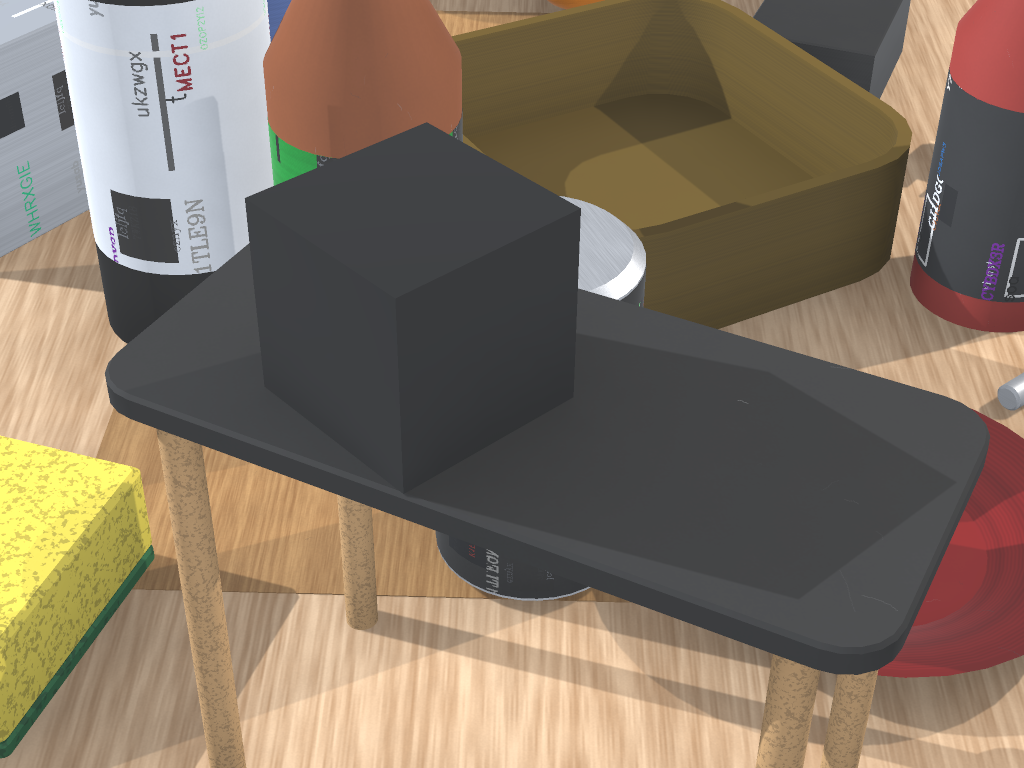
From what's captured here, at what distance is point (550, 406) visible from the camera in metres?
0.389

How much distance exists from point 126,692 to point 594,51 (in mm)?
416

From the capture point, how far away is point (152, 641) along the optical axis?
0.531 metres

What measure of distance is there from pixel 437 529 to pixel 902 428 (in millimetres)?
112

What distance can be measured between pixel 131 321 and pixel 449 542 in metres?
0.183

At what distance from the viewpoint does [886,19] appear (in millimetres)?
805

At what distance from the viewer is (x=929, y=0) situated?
92.8cm

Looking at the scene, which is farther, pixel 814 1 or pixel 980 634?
pixel 814 1

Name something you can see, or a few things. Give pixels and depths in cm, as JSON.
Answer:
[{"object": "bin", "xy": [694, 145], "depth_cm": 78.6}]

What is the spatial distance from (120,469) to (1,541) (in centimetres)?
4.6

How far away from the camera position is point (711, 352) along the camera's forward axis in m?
0.408

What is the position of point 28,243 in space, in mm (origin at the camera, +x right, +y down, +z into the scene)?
(-212, -62, 719)

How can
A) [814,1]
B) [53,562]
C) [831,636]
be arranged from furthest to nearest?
1. [814,1]
2. [53,562]
3. [831,636]

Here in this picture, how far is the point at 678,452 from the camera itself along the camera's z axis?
1.238 ft

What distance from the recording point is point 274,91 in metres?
0.544

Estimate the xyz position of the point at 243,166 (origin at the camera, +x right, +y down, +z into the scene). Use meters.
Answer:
(-0.100, -0.081, 0.613)

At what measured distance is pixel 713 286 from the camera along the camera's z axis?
2.150 feet

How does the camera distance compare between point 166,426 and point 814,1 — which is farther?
point 814,1
